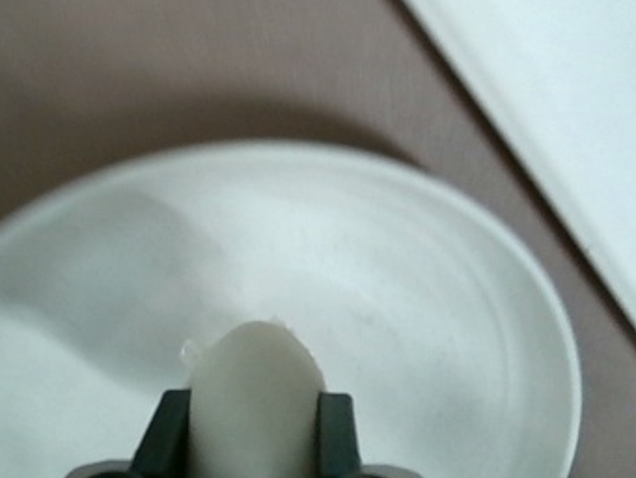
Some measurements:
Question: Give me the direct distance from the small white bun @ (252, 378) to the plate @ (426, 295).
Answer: Just about 3 in.

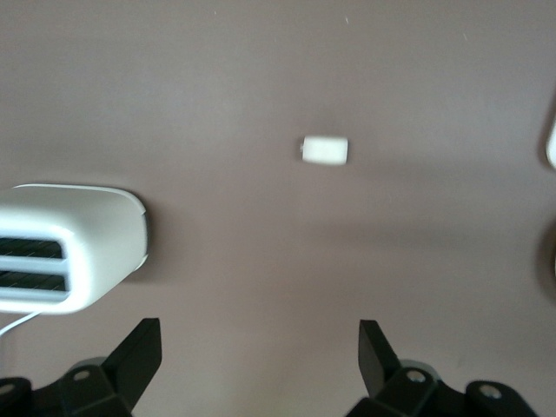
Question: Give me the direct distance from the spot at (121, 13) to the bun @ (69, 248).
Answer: Just about 13 in.

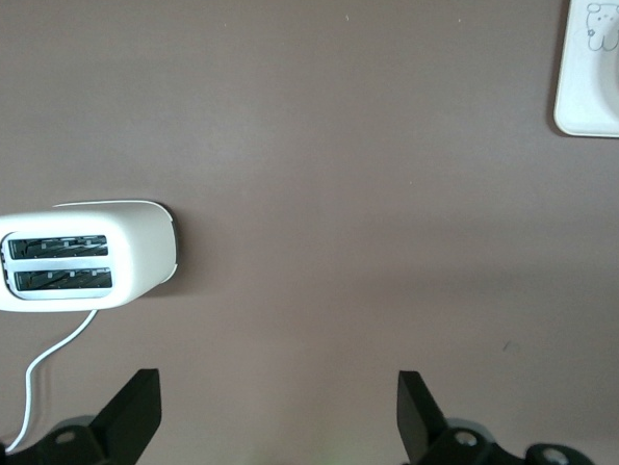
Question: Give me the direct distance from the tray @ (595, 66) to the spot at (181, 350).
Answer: Just about 31 in.

